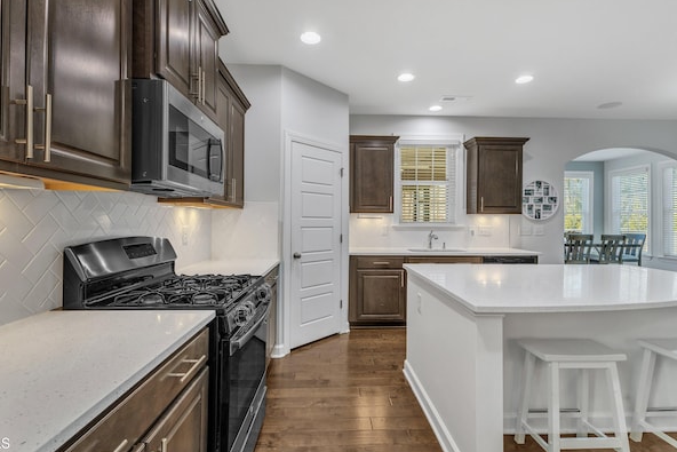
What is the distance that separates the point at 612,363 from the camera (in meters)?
1.64

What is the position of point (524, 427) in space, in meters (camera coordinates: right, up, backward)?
(1.00, -1.08, -1.92)

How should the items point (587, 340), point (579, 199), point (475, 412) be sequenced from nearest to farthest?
point (475, 412) → point (587, 340) → point (579, 199)

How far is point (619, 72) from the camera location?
354 cm

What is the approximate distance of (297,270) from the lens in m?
3.46

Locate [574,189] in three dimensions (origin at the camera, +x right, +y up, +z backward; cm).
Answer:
(537, 84, -804)

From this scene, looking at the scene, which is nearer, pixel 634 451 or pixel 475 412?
pixel 475 412

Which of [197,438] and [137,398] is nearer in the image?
[137,398]

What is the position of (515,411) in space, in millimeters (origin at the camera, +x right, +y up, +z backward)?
(1003, -1050, -2024)

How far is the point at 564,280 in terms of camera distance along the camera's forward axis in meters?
2.13

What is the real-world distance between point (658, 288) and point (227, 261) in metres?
2.96

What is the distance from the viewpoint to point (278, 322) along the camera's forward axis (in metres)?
3.30

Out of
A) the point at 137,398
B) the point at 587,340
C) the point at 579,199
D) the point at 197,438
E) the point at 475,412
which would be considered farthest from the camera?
the point at 579,199

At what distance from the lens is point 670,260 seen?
22.1 feet

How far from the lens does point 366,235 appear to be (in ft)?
16.0

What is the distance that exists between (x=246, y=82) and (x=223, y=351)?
8.96ft

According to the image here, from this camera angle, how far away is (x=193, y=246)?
113 inches

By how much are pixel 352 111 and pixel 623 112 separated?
147 inches

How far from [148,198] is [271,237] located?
4.13 ft

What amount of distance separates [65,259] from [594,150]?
6209 mm

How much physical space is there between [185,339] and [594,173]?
31.2 feet

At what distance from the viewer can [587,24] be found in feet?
8.80

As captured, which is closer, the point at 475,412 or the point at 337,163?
the point at 475,412
